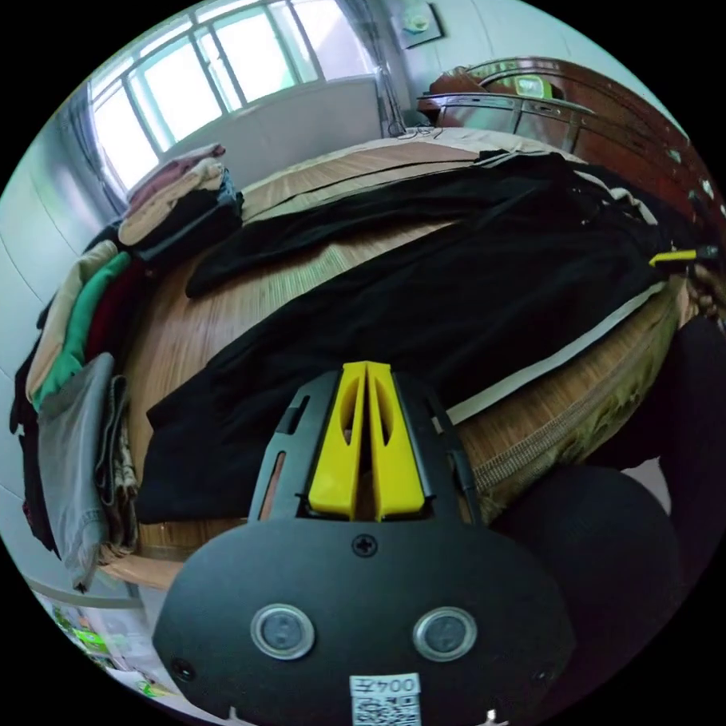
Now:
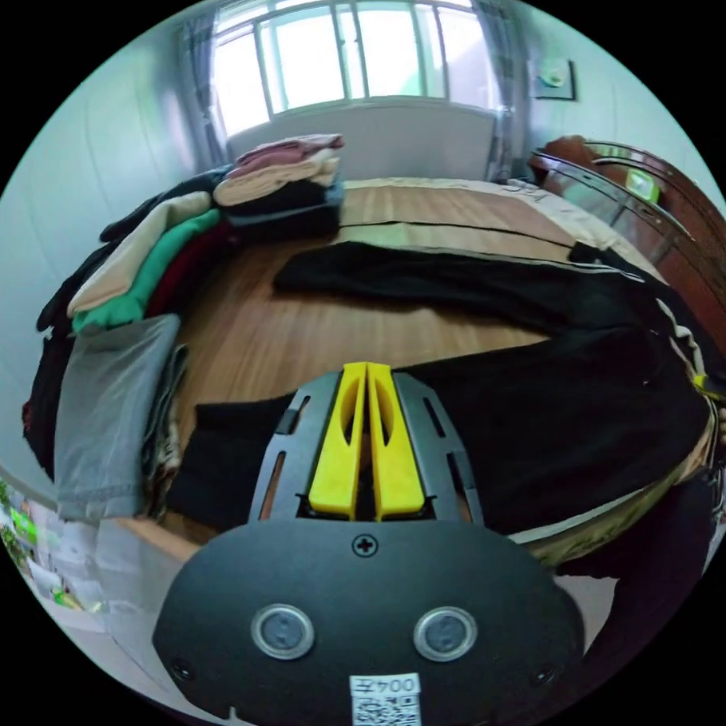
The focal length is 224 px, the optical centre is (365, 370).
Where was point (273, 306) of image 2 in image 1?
[190, 309]
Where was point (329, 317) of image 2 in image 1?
[240, 293]
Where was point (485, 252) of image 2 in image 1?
[382, 183]
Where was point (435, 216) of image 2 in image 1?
[332, 178]
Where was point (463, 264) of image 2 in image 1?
[359, 198]
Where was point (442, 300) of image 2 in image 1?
[343, 231]
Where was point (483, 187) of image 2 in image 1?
[380, 143]
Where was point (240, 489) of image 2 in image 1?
[180, 480]
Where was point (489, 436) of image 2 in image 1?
[425, 319]
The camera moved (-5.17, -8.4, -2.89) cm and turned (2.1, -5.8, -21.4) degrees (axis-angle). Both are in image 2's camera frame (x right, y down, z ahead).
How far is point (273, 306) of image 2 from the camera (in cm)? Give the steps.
Same point in image 1: (190, 309)
Lens distortion: too large to triangulate
Depth by eye ~ 39.1 cm
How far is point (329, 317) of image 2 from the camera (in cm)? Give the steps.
Same point in image 1: (240, 293)
Lens distortion: too large to triangulate
Depth by eye ~ 35.8 cm
